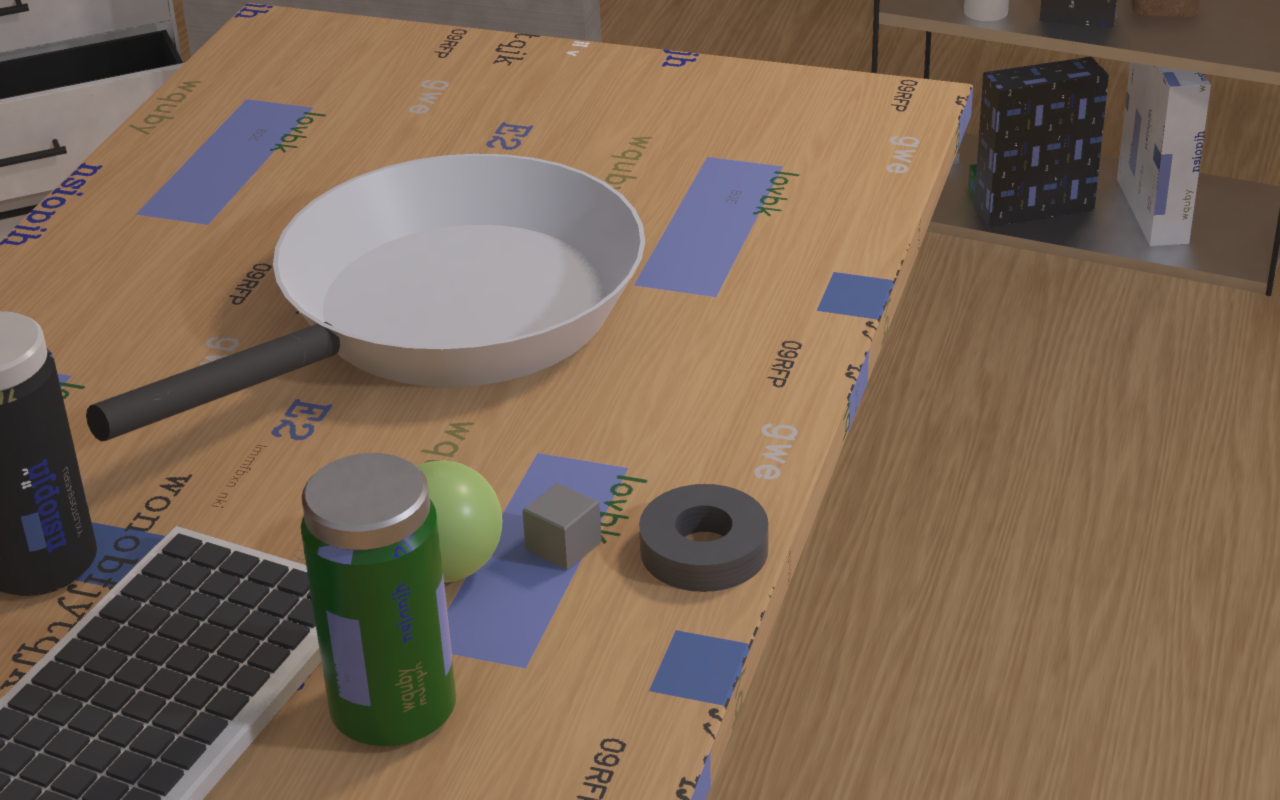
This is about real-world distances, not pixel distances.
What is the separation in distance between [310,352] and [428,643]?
30.8cm

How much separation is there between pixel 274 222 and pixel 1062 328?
1.629 m

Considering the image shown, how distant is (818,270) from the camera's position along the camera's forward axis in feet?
4.730

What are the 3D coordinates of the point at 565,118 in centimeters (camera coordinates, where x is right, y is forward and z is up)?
(-5.6, 162.6, 21.2)

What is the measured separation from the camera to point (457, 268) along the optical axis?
1.450 metres

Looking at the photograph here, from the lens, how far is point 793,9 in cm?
374.3

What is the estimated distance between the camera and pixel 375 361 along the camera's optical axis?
4.377ft

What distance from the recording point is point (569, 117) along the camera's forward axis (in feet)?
5.338

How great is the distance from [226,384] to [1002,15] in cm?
189.6

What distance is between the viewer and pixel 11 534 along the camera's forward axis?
1.161 m

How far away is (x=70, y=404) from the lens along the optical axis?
1.342 meters

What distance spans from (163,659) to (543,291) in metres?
0.408

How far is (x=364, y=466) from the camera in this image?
1.042 m

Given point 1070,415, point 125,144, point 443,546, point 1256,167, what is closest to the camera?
point 443,546

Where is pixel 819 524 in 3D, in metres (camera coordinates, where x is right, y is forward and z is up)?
(0.215, 2.593, -0.149)

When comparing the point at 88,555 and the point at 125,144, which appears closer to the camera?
the point at 88,555

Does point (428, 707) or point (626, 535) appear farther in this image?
point (626, 535)
